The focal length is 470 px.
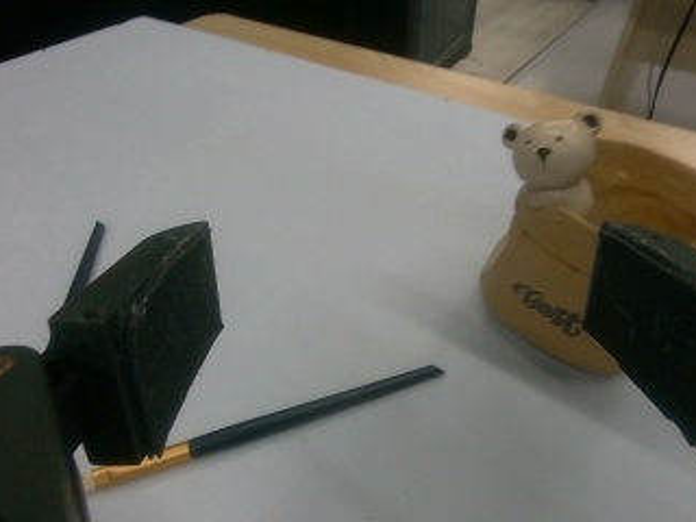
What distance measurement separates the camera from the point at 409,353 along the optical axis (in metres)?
0.218

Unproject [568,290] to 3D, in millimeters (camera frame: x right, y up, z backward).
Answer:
(86, -11, -179)

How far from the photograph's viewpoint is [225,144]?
355 millimetres

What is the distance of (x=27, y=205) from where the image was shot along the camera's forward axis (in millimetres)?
309

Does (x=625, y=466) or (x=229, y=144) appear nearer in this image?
(x=625, y=466)

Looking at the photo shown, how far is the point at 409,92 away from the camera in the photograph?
407 mm

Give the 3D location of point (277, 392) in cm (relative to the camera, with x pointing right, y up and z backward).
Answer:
(-3.0, -5.7, -20.7)

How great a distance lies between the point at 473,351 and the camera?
0.713 ft

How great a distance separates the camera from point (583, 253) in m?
0.167

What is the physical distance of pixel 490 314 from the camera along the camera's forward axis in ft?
0.762

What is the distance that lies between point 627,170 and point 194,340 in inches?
7.72

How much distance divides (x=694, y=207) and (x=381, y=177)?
18.2cm

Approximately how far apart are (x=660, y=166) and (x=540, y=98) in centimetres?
27.7

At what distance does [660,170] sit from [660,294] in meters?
0.147

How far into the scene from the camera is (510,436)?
0.615 feet

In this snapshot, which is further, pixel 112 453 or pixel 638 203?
pixel 638 203

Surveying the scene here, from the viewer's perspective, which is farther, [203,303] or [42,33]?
[42,33]

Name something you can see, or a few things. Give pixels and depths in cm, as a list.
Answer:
- cup [538,283]: 18.9 cm
